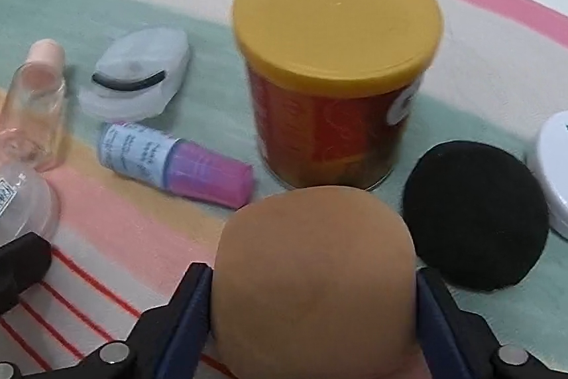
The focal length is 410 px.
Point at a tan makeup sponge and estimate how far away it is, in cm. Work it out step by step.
Location: (312, 291)
Edge pixels: (211, 291), (415, 291)
Apparent span = 415 - 211 = 204 px
True span ≈ 5.7 cm
Depth = focal length * true span / apparent span = 410 * 5.7 / 204 = 11.5 cm
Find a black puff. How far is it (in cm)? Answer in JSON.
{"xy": [474, 207], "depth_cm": 13.1}
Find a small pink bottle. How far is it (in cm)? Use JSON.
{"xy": [28, 129], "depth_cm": 13.9}
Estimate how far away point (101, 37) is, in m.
0.19
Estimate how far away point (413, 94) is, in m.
0.11
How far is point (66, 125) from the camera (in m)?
0.16
